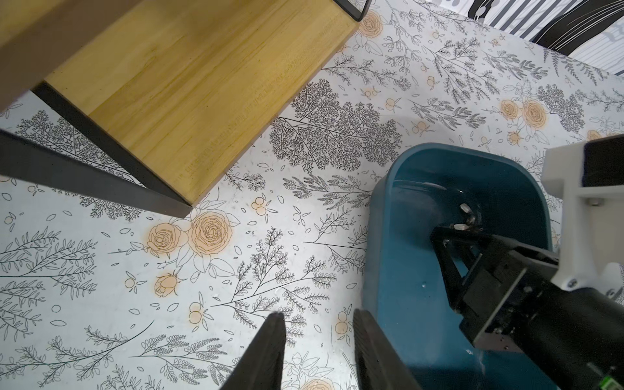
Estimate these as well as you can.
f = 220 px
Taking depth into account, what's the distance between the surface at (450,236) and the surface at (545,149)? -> About 22.8 centimeters, straight-line.
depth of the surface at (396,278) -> Estimated at 23.2 centimeters.
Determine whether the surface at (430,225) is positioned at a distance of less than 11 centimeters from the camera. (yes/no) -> no
